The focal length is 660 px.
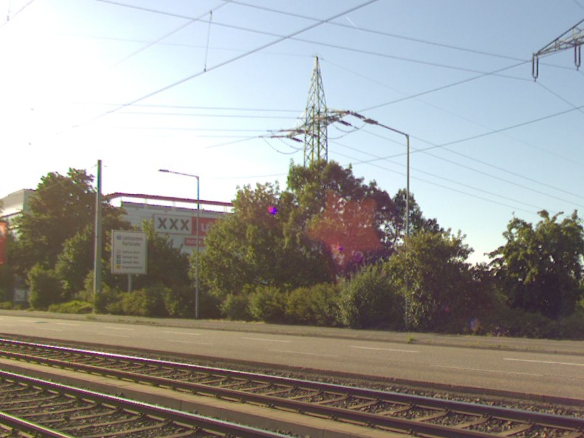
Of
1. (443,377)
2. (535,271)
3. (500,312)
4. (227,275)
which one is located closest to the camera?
(443,377)

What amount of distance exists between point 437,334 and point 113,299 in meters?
33.0

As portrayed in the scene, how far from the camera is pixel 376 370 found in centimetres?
1371

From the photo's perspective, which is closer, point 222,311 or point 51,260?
point 222,311

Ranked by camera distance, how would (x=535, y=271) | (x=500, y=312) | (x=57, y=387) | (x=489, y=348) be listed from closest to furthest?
(x=57, y=387) → (x=489, y=348) → (x=500, y=312) → (x=535, y=271)

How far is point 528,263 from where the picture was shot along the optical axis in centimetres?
3307

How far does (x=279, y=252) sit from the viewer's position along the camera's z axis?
43365 millimetres

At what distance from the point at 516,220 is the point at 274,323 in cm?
1419

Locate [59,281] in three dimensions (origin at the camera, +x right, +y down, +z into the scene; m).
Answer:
(-20.75, 5.79, 64.65)

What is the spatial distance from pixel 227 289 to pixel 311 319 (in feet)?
51.3

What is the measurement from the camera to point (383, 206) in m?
45.2

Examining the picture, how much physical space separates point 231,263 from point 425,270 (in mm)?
23416

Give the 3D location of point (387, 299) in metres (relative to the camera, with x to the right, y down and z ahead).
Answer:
(4.33, 3.53, 29.74)

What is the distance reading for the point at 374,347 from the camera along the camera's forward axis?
873 inches

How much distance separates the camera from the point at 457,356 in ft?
59.5

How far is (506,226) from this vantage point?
35.7m

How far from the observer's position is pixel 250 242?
44.7 metres

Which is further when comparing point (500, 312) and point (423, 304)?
point (423, 304)

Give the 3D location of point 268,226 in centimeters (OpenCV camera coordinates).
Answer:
(-151, 53, 4678)

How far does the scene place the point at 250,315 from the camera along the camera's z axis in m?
36.5

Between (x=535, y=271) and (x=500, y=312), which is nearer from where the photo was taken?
(x=500, y=312)

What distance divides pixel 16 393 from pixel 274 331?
20.0 m

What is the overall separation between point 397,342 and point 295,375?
11.9 meters
